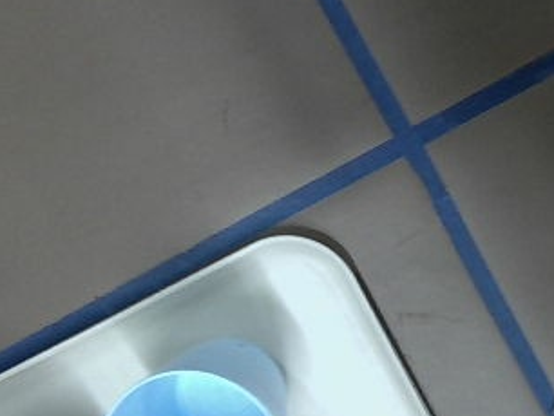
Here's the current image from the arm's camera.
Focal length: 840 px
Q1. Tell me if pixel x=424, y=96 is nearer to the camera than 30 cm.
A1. No

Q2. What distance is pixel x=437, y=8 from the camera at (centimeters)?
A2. 37.6 cm

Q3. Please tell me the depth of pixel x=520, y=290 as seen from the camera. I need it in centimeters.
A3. 38.7 cm

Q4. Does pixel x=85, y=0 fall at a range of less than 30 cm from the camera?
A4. No

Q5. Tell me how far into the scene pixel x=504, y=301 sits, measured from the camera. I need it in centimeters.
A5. 38.8 cm

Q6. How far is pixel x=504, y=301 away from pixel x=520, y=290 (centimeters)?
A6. 0.9 cm

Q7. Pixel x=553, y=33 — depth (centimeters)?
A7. 37.0 cm

